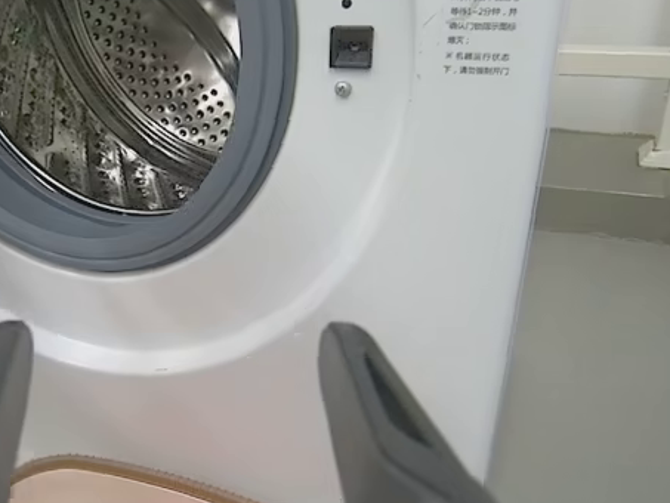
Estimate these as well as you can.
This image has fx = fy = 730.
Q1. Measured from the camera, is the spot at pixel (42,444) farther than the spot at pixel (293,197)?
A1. Yes

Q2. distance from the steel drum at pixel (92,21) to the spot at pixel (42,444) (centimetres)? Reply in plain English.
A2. Measured point to point, the steel drum at pixel (92,21) and the spot at pixel (42,444) are 51.4cm apart.

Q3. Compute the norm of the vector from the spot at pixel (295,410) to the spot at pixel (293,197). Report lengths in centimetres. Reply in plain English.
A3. The distance from the spot at pixel (295,410) to the spot at pixel (293,197) is 15.6cm.

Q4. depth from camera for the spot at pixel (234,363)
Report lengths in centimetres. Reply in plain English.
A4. The distance between the lens and the spot at pixel (234,363) is 51.2cm.

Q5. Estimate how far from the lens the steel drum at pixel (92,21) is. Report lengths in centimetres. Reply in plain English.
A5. From where the picture was taken, the steel drum at pixel (92,21) is about 84.8cm away.

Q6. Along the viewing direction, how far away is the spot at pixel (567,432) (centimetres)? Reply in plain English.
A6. From the lens, the spot at pixel (567,432) is about 87.7cm away.

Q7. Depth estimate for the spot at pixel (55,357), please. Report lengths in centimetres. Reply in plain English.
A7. The spot at pixel (55,357) is at a depth of 56.3cm.

